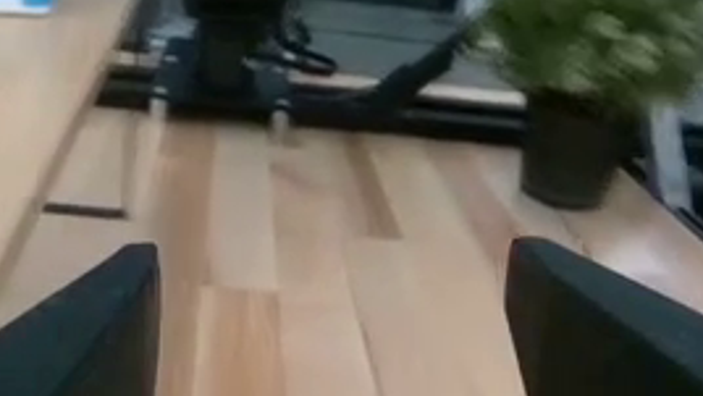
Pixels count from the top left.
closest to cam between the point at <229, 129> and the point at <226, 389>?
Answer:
The closer one is the point at <226, 389>.
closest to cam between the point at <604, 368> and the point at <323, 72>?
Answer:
The closer one is the point at <604, 368>.
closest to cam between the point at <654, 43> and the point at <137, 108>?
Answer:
The closer one is the point at <654, 43>.
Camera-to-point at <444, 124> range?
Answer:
The depth is 79.0 centimetres.
